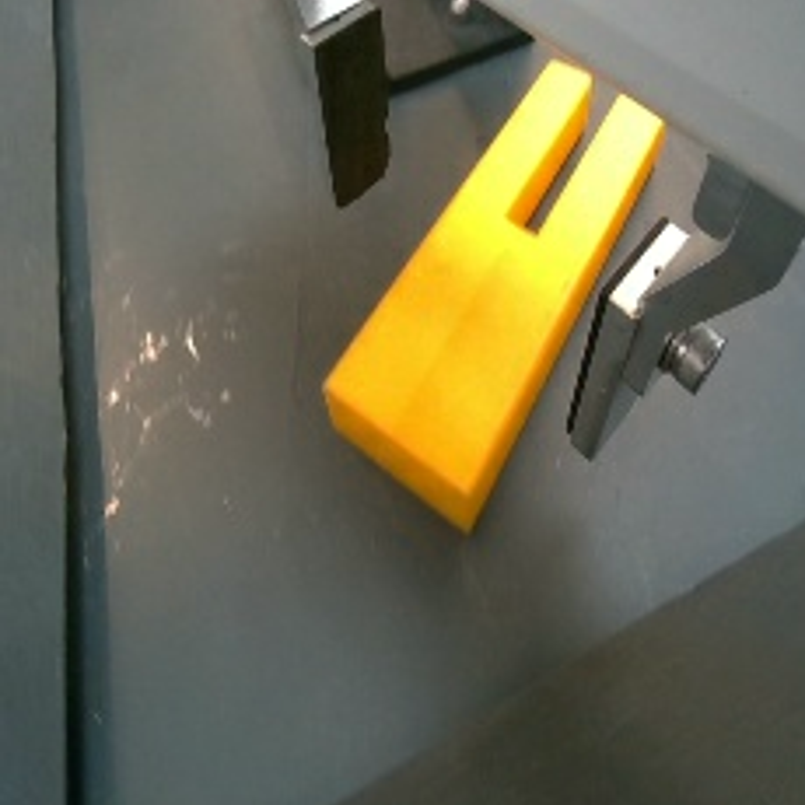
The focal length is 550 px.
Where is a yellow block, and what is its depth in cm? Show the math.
Location: (439, 383)
Edges: (424, 244), (570, 327)
Span in pixels = √((570 − 424)² + (327 − 244)²) = 168 px
Physical span ≈ 5.3 cm
Depth = focal length × physical span / span in pixels = 550 × 5.3 / 168 = 17.4 cm
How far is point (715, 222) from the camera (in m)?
0.096
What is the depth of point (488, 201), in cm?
19.6
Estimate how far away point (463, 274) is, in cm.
18.1
